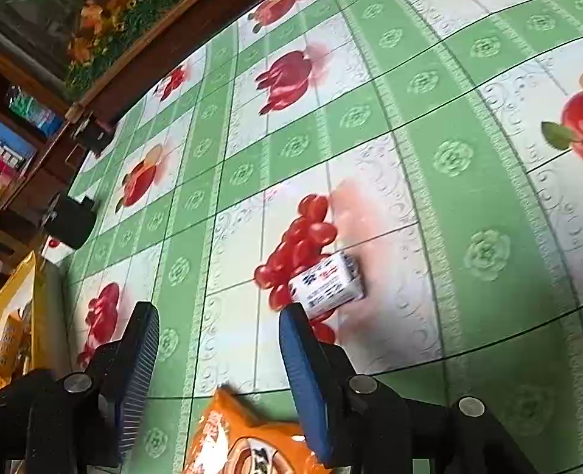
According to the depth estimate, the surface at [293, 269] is 21cm from the camera.
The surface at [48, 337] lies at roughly 29cm from the camera.
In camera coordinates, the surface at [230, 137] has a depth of 33cm.
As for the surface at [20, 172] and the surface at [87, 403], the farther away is the surface at [20, 172].
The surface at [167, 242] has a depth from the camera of 30cm.
